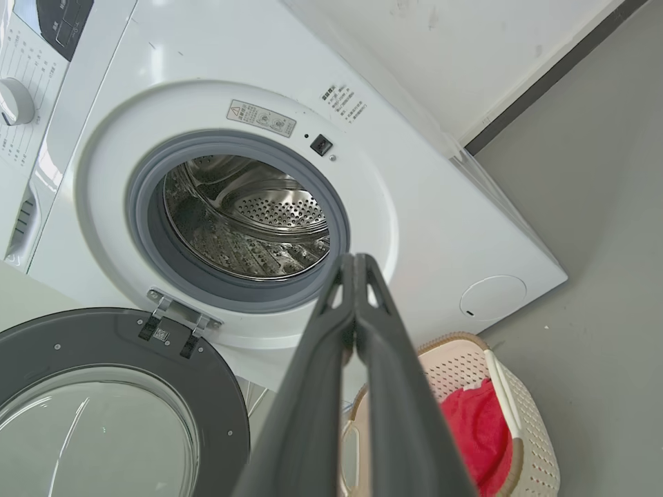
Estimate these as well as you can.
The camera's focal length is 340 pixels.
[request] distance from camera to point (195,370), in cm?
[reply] 60.6 centimeters
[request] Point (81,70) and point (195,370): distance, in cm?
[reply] 47.1 centimeters
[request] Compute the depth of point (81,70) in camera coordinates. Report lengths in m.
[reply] 0.397 meters
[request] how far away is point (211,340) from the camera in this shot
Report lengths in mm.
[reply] 680 millimeters
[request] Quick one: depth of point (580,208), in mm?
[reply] 641 millimeters
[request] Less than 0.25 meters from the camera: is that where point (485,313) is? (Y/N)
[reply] N
